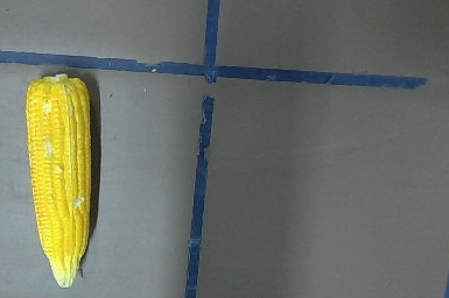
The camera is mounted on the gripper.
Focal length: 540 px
Q: Can I get the width of the corn @ <58, 139> in cm? Don't use digits.
A: Five centimetres.
Q: camera to the corn @ <58, 139> distance pls
[cm] Don't use digits.
A: Forty-two centimetres.
Q: How long is it, the corn @ <58, 139> in cm? Don't use digits.
A: Eighteen centimetres.
